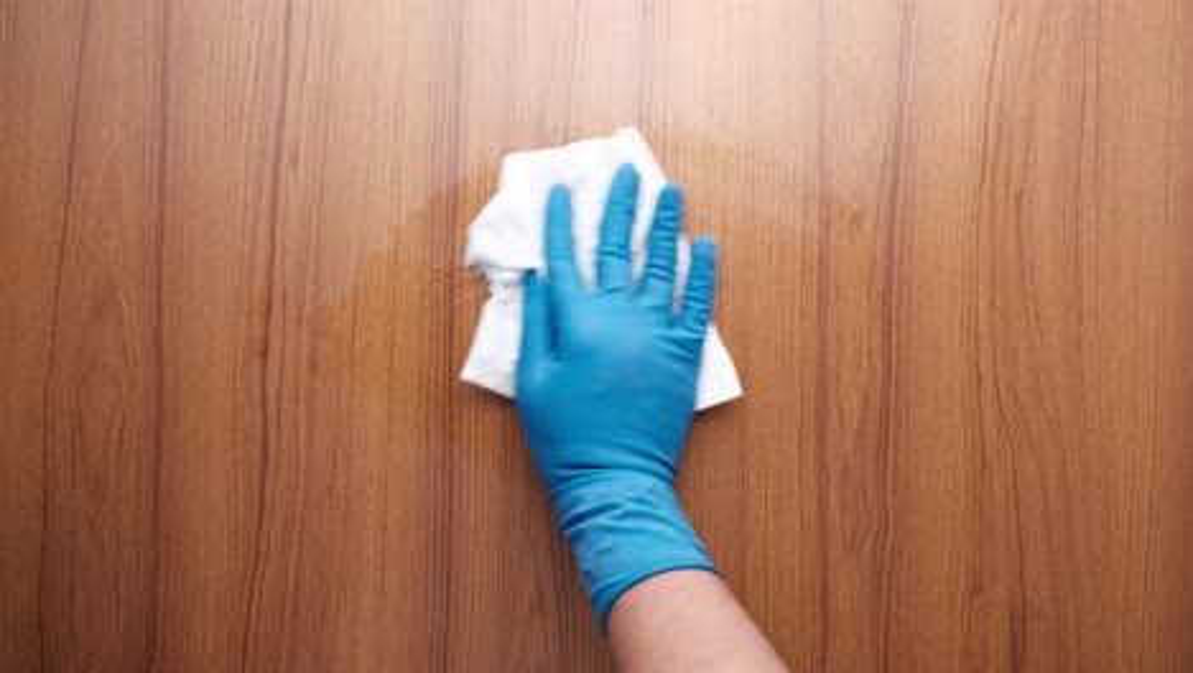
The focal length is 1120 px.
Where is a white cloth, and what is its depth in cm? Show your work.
Pixel: (523, 251)
Edges: (526, 154), (697, 409)
Apparent size = √((697 - 526)² + (409 - 154)²) = 307 px
True size ≈ 17.9 cm
Depth = focal length × true size / apparent size = 1120 × 17.9 / 307 = 65.3 cm
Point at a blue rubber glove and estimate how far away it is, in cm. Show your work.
Pixel: (615, 391)
Edges: (605, 615), (620, 172)
Apparent size = √((620 - 605)² + (615 - 172)²) = 443 px
True size ≈ 25.2 cm
Depth = focal length × true size / apparent size = 1120 × 25.2 / 443 = 63.7 cm
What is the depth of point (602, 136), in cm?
66.4
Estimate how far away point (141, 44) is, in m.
0.66
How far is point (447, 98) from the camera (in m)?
0.66
